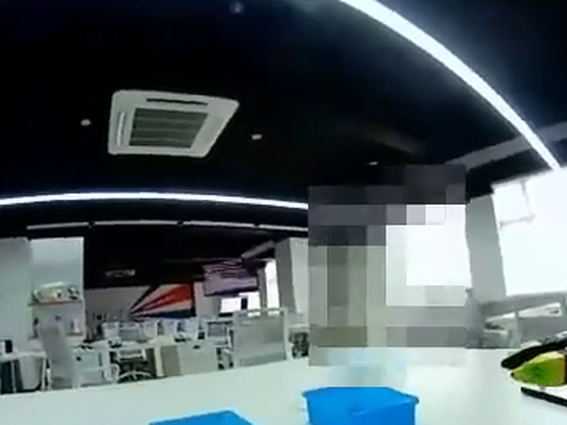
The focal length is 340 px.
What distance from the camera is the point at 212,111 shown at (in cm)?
251.1

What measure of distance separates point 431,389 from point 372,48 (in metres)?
2.33

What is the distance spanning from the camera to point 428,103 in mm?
2914

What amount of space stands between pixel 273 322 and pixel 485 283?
11.642 ft

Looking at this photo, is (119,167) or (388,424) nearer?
(388,424)

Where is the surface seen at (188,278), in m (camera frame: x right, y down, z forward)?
(-1.616, 1.065, 5.420)

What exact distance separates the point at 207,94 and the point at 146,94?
49.7cm

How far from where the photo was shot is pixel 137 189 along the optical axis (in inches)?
146.49

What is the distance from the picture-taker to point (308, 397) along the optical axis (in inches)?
18.23

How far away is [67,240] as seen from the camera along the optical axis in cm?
354.4

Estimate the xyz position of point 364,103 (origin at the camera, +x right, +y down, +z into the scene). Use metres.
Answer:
(0.713, -1.029, 2.905)

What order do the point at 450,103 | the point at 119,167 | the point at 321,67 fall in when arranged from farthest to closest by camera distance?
the point at 119,167 → the point at 450,103 → the point at 321,67

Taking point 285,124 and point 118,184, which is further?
point 118,184

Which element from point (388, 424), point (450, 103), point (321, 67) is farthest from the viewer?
point (450, 103)

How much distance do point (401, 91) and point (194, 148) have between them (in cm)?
189.4

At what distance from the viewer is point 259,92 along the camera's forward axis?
8.564 ft

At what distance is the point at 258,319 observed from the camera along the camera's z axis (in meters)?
2.55

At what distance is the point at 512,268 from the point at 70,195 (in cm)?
584.8

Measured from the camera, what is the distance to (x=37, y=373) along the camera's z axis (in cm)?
318.0

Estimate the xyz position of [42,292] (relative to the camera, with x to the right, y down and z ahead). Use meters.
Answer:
(-2.831, 0.720, 3.093)

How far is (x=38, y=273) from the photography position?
3167 millimetres

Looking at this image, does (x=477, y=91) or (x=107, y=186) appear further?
(x=107, y=186)

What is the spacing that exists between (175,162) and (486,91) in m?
3.01
